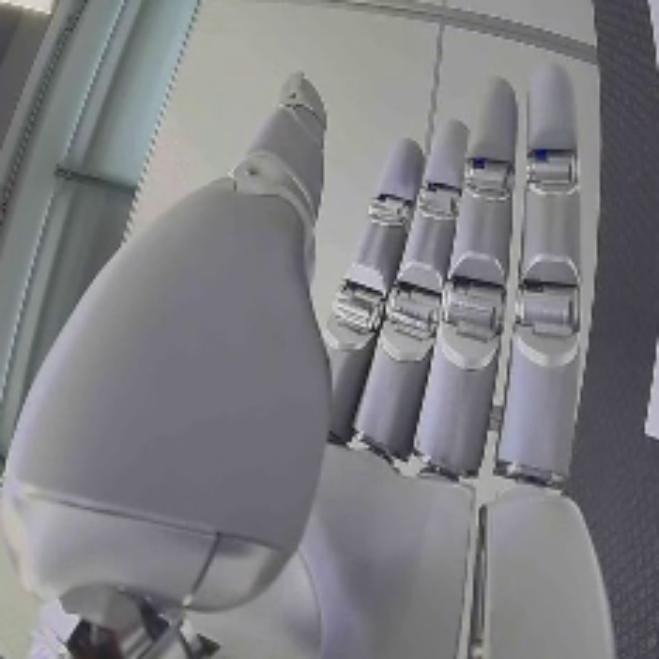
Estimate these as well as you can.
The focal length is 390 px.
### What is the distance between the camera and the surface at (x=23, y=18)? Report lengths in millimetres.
1112 mm

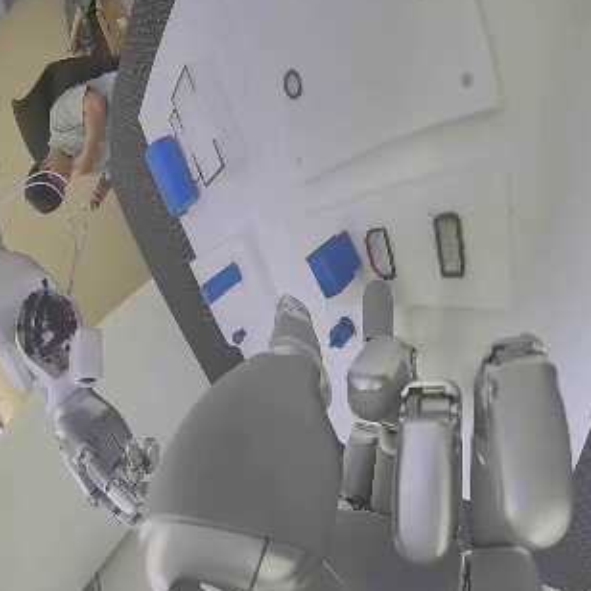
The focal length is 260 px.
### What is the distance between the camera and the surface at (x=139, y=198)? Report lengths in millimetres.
409 mm

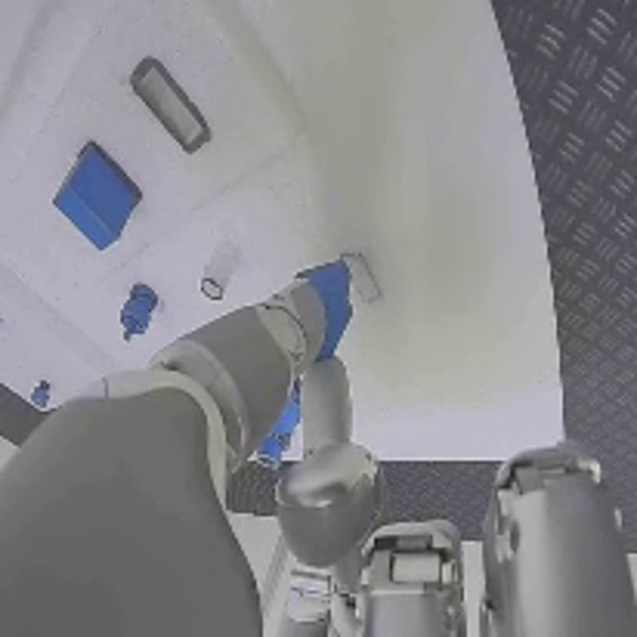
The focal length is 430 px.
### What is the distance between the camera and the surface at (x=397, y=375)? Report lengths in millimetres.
180 mm

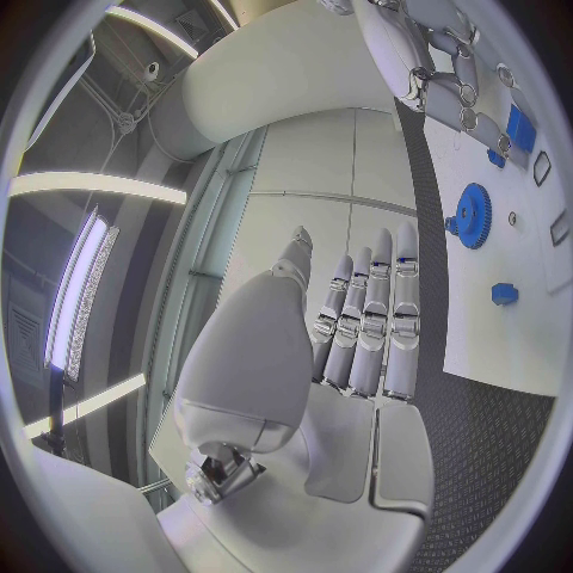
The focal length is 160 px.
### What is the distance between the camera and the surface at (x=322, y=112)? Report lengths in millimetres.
1191 mm

